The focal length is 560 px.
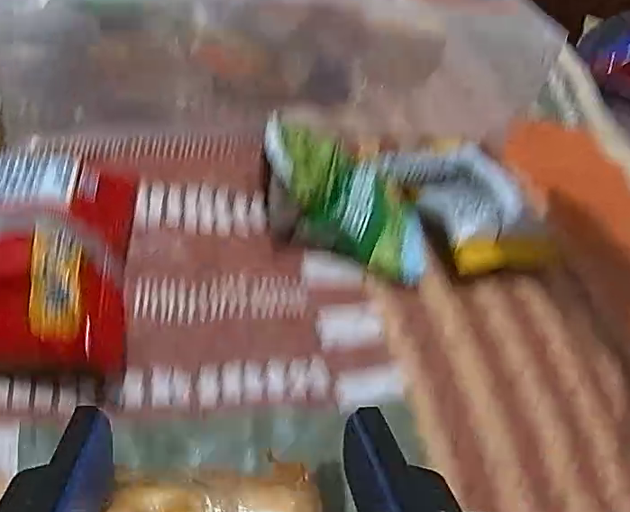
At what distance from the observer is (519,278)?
21.6 cm

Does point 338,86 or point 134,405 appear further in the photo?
point 338,86

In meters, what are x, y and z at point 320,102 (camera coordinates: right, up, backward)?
(0.003, 0.065, -0.230)

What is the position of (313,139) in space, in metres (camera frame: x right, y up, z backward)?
(0.000, 0.044, -0.205)

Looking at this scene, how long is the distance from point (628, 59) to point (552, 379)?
112mm

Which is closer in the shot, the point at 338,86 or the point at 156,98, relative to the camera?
the point at 156,98

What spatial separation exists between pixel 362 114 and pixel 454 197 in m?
0.063

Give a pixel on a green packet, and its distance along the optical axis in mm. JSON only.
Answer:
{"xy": [345, 201], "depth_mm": 193}

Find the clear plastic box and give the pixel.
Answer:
(256, 59)

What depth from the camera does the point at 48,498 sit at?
74 millimetres

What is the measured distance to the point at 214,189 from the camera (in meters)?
0.204

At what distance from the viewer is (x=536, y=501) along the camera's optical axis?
0.146 meters

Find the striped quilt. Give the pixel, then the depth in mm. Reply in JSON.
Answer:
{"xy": [499, 385], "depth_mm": 174}

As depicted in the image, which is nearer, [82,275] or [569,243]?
[82,275]

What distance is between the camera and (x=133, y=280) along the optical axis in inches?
6.60

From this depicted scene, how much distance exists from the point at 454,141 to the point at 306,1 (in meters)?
0.127

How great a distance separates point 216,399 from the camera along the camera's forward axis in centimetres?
14.7

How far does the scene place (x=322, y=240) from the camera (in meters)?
0.195

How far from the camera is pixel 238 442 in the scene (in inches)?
5.54

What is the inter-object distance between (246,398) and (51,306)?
59 millimetres
